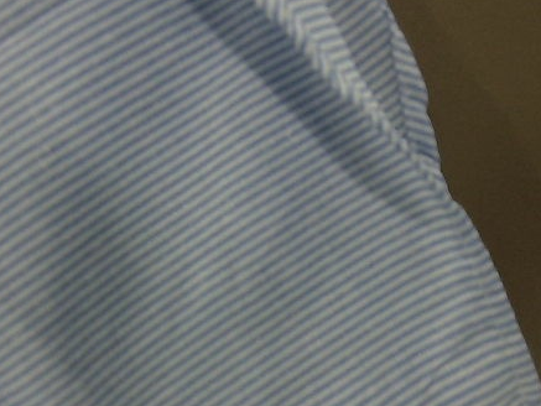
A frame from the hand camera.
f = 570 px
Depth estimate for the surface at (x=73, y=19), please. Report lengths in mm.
Its depth is about 138 mm.
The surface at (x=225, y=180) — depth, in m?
About 0.141 m from the camera.
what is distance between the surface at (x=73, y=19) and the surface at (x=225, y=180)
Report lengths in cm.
About 5.2 cm, straight-line.
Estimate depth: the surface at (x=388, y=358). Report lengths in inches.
Approximately 5.5 in.
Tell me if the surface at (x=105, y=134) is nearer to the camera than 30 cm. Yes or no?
yes
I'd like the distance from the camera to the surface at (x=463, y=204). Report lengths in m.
Depth: 0.148 m.
